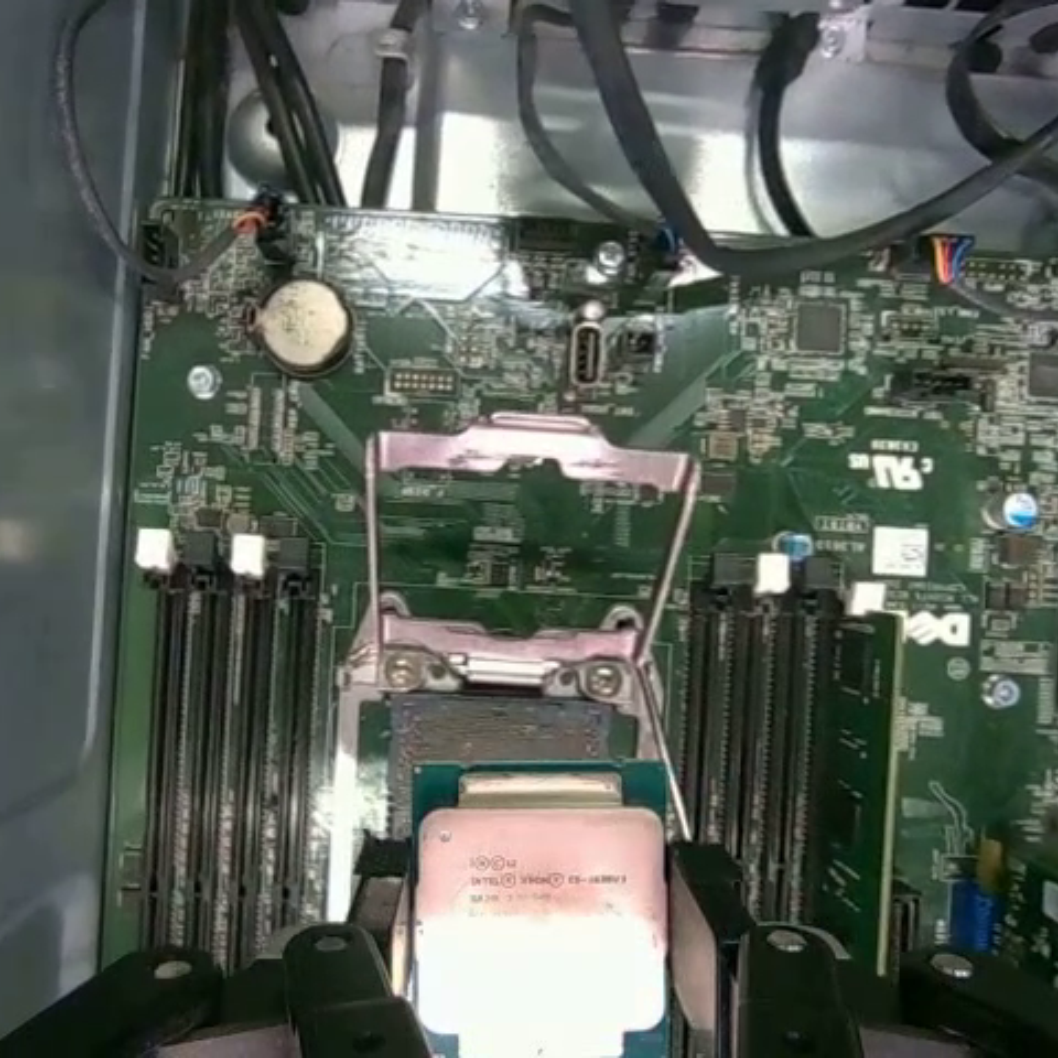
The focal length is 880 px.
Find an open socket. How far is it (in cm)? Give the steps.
Pixel: (505, 735)
Edges: (389, 761), (631, 753)
Span in the image = √((631 - 389)² + (761 - 753)²) = 242 px
Physical span ≈ 5.7 cm
Distance = focal length × physical span / span in the image = 880 × 5.7 / 242 = 20.7 cm
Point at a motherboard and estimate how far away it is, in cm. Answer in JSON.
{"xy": [847, 441], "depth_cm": 21.4}
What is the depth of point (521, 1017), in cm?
15.1
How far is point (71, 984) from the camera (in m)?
0.201
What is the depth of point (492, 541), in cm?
21.1
